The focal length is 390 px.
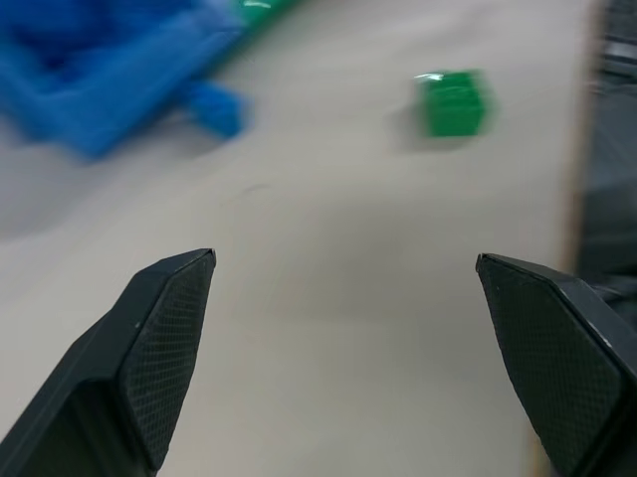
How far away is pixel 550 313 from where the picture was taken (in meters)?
0.072

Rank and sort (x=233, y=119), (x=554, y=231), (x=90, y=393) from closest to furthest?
(x=90, y=393) < (x=554, y=231) < (x=233, y=119)

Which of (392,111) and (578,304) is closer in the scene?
(578,304)

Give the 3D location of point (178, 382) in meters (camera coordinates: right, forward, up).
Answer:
(-0.027, 0.076, -0.027)

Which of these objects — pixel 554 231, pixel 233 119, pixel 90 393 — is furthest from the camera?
pixel 233 119

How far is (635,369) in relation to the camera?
5.6 cm

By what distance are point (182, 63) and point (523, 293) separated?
0.193 m

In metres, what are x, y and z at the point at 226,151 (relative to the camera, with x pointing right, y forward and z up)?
(-0.049, 0.211, 0.048)

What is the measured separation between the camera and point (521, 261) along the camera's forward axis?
0.306ft

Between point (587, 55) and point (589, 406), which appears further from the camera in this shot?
point (587, 55)

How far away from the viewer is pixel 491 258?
10.0 cm

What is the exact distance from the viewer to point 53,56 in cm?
24.4

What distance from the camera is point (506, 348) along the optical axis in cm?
8.7

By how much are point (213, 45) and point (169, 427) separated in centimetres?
20.1

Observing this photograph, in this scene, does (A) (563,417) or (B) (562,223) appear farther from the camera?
(B) (562,223)

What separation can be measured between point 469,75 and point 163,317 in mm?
214

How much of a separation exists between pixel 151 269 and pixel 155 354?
1.8cm

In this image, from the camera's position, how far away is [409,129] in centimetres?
21.4

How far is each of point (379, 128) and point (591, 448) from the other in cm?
18.1

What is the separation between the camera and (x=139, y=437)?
0.062 meters

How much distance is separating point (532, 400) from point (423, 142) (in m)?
0.157

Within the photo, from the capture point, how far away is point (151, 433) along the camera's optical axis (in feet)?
0.213

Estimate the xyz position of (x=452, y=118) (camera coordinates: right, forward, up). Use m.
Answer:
(0.071, 0.206, 0.064)
